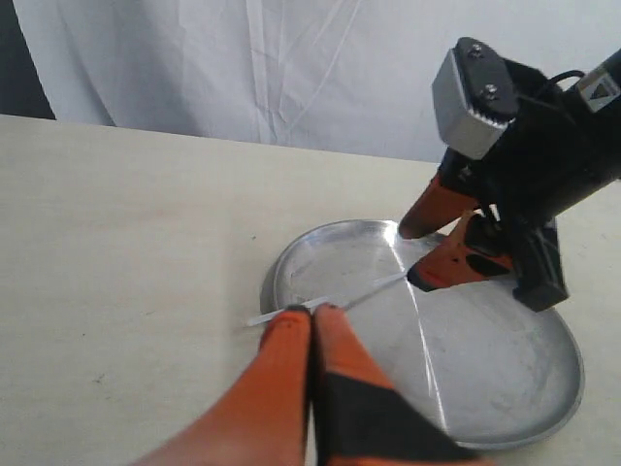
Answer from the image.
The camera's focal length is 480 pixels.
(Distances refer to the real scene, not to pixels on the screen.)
Straight-line distance, the point at (250, 211) to the point at (60, 209): 18.7 centimetres.
Relative to the point at (209, 310), the point at (188, 70) is further back by 39.2 centimetres.
The point at (209, 310) lies at a distance from the point at (188, 70) of about 51.2 centimetres.
